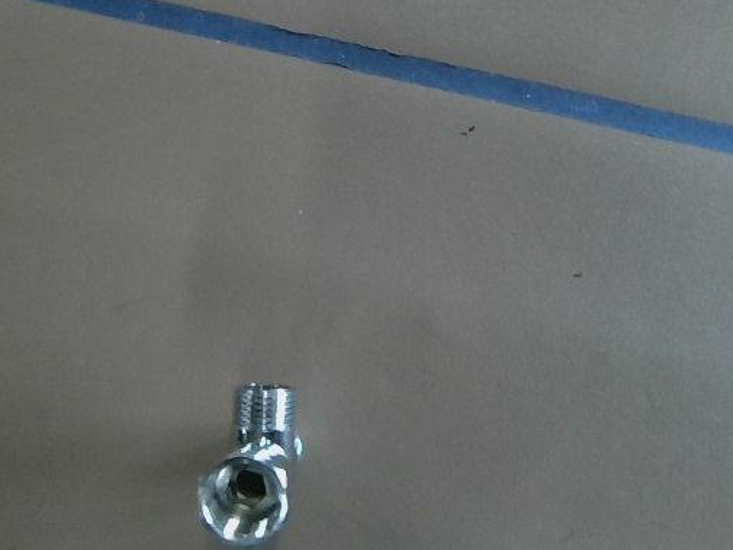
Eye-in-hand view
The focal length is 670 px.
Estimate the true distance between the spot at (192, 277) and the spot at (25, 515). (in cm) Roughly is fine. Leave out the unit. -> 11
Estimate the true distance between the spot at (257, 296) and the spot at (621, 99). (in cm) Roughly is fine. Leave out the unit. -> 15
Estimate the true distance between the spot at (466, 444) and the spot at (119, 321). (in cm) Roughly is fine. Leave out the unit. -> 13
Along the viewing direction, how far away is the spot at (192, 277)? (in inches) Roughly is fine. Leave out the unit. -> 10
